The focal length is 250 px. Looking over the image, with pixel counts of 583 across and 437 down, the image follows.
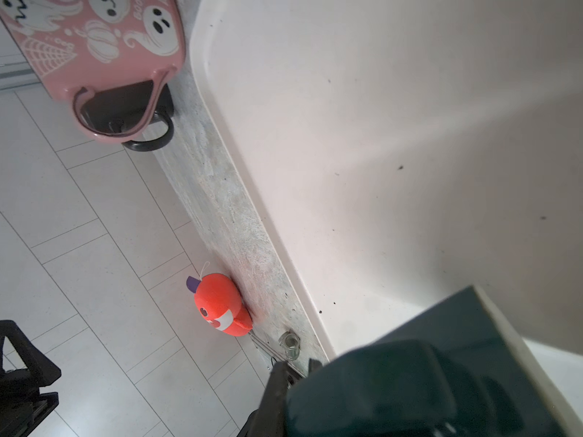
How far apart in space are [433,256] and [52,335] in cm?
75.4

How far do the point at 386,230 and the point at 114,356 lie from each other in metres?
0.720

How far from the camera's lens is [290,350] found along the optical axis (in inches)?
15.57

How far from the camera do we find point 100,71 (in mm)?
214

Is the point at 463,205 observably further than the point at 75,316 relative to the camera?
No

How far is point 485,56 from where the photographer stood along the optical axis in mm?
86

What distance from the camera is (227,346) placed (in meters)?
0.723

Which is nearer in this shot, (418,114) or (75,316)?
(418,114)

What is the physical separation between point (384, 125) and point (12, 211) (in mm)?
731

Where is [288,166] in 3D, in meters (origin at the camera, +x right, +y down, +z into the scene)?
(-0.003, -0.039, 0.204)

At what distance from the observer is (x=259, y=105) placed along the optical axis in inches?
7.73

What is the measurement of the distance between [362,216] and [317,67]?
0.086m

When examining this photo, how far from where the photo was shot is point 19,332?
25.2 cm

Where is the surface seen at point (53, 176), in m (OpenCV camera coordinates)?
(-0.513, -0.086, 0.553)

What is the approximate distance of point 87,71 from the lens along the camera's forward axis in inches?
8.18

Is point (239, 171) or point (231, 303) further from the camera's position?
point (231, 303)

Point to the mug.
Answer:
(472, 340)

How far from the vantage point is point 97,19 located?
0.197 m
